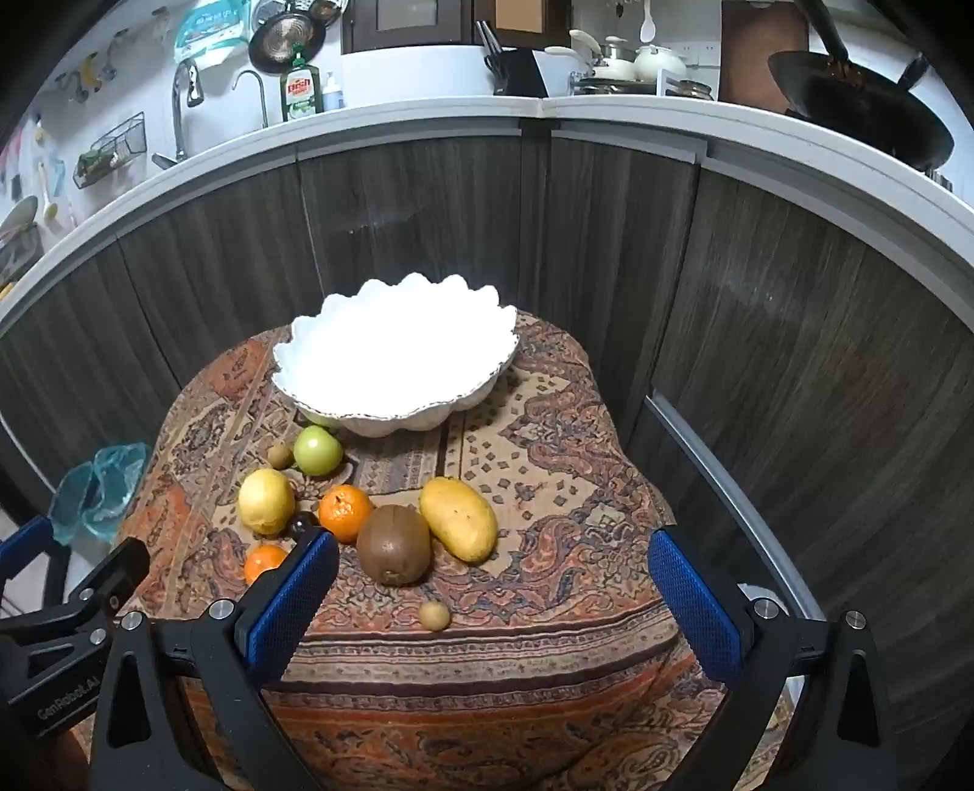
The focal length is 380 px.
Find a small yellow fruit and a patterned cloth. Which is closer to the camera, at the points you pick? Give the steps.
Small yellow fruit: at (458, 515), depth ≈ 27.4 cm
Patterned cloth: at (563, 676), depth ≈ 20.6 cm
Compare the depths: 20.6 < 27.4
Closer: patterned cloth
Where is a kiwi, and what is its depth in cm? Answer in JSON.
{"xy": [394, 547], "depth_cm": 23.9}
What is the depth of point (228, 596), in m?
0.23
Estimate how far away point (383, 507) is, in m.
0.27
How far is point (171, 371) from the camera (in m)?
0.59
